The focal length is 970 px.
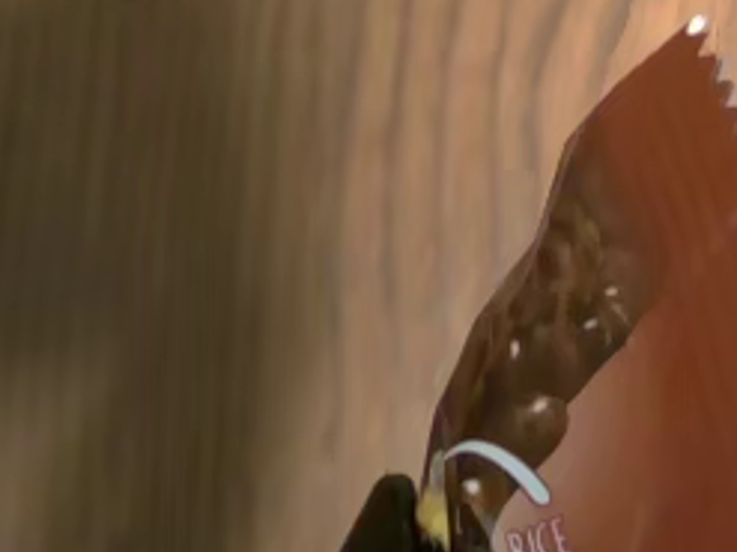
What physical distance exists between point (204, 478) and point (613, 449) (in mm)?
123

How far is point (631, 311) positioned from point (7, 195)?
137 millimetres

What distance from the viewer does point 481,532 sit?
0.074 metres

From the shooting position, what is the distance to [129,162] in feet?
0.576

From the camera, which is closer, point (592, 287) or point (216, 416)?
point (592, 287)

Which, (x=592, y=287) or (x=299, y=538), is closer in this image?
(x=592, y=287)

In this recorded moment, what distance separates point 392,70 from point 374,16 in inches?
0.39

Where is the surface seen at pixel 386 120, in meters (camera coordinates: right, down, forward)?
(0.004, -0.028, 0.171)

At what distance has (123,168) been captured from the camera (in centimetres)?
17.6

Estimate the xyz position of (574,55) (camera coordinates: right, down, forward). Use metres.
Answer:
(0.037, -0.039, 0.167)

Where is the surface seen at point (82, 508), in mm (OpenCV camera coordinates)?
(-49, 40, 181)

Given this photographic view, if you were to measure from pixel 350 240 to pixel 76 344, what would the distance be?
0.169 ft

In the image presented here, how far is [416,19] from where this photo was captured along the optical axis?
169 mm

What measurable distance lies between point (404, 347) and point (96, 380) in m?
0.054

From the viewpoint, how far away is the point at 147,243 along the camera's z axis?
0.176 meters

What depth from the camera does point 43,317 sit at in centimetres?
17.9

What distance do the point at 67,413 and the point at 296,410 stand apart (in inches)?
1.58

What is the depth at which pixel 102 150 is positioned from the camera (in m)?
0.176

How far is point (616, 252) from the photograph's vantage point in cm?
7.2

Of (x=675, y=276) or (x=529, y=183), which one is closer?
(x=675, y=276)

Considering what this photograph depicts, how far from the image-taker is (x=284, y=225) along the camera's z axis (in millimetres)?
174
